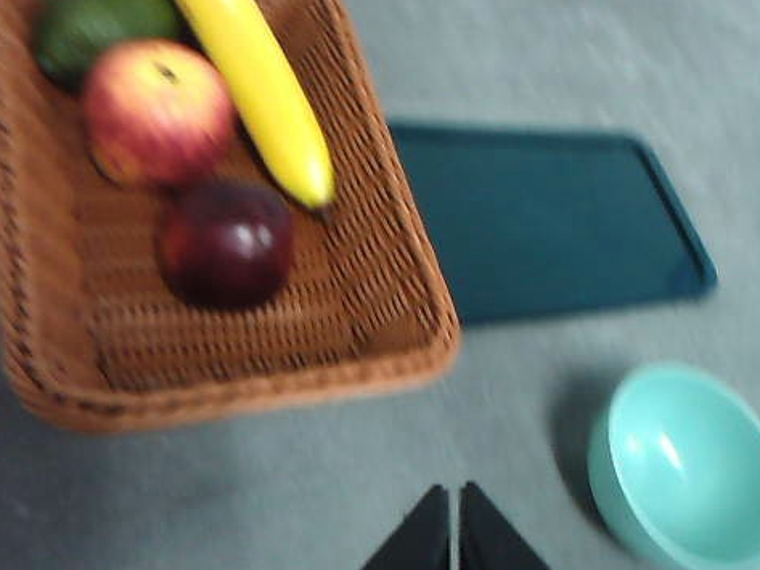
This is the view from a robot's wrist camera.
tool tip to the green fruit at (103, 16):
36.1cm
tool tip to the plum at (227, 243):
24.8cm
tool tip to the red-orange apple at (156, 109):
29.4cm
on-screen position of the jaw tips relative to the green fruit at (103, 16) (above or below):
below
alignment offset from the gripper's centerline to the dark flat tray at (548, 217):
right 6.6cm and down 3.7cm
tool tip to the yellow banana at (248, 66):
34.7cm
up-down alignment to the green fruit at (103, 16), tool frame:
up 9.0cm
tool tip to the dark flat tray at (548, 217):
42.5cm
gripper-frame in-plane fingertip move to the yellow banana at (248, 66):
left 11.5cm and up 6.6cm
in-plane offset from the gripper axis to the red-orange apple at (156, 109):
left 14.1cm and up 4.7cm
